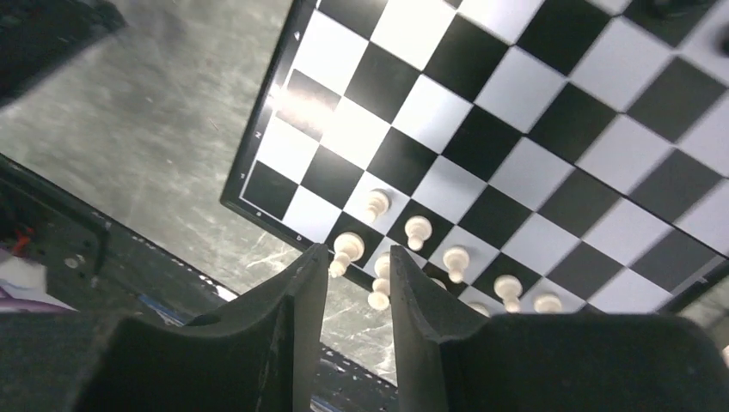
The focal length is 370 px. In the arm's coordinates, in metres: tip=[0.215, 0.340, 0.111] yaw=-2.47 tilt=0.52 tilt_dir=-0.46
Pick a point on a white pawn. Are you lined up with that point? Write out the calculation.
White pawn: pixel (419, 227)
Where the gripper would land: (395, 183)
Offset right in the picture ~ 0.016 m
Offset up in the picture ~ -0.024 m
Picture right, in the arm's axes = (cos(yaw), sin(yaw)) = (cos(-2.47), sin(-2.47)) = (-0.783, -0.622)
Picture up, in the arm's axes = (-sin(yaw), cos(yaw)) = (0.622, -0.783)
Move = offset right * picture right + offset up * picture up = 0.016 * (-0.783, -0.622) + (-0.024) * (0.622, -0.783) = (-0.027, 0.009) m
Goal = tip + move = (0.215, 0.340) + (-0.027, 0.009) = (0.188, 0.349) m
Distance to move = sqrt((-0.027)**2 + 0.009**2) = 0.028 m
Lined up (within 0.02 m)? 0.028 >= 0.02, so no
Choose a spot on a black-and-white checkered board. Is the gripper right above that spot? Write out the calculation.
Black-and-white checkered board: pixel (527, 113)
Where the gripper would land: (395, 183)
Offset right in the picture ~ 0.068 m
Offset up in the picture ~ 0.043 m
Picture right, in the arm's axes = (cos(yaw), sin(yaw)) = (cos(-2.47), sin(-2.47)) = (-0.783, -0.622)
Picture up, in the arm's axes = (-sin(yaw), cos(yaw)) = (0.622, -0.783)
Move = offset right * picture right + offset up * picture up = 0.068 * (-0.783, -0.622) + 0.043 * (0.622, -0.783) = (-0.026, -0.076) m
Goal = tip + move = (0.215, 0.340) + (-0.026, -0.076) = (0.189, 0.264) m
Distance to move = sqrt((-0.026)**2 + (-0.076)**2) = 0.080 m
Lined up (within 0.02 m)? 0.080 >= 0.02, so no
